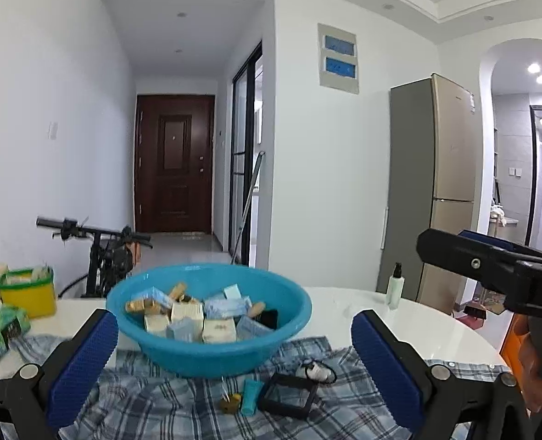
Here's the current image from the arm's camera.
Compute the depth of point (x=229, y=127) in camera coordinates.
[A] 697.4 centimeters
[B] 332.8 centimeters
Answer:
[B] 332.8 centimeters
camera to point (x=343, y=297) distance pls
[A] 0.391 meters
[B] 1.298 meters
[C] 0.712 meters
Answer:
[C] 0.712 meters
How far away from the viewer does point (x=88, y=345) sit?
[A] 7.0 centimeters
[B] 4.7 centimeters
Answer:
[A] 7.0 centimeters
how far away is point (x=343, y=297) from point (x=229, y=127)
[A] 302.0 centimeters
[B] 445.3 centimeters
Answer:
[A] 302.0 centimeters
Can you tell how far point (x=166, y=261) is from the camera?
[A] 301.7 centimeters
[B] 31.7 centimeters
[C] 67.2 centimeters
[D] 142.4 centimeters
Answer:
[A] 301.7 centimeters
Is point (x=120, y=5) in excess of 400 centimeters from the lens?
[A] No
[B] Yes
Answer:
[A] No
